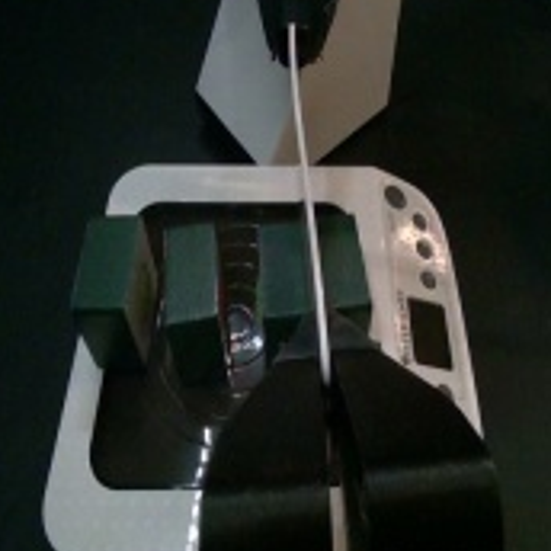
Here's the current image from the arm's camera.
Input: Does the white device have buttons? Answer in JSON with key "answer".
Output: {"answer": "yes"}
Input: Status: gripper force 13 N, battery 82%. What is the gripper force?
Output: 13 N
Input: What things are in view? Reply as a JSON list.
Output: ["white device with buttons and a small display", "dark green blocks", "pale angular object", "thin pale cable or rod", "black gripper parts"]
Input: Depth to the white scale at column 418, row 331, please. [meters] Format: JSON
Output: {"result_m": 0.213}
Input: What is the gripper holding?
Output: The gripper doesn't appear to be holding anything.
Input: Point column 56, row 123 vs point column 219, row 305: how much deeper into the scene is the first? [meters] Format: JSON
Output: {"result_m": 0.135}
